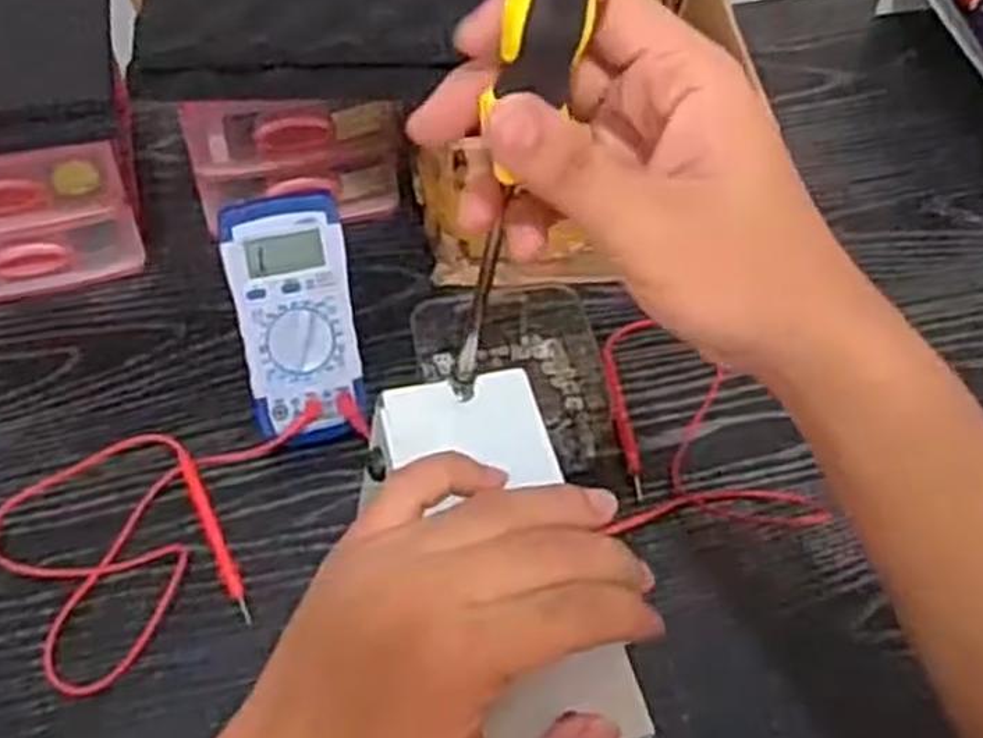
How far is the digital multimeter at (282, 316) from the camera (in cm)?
60.5
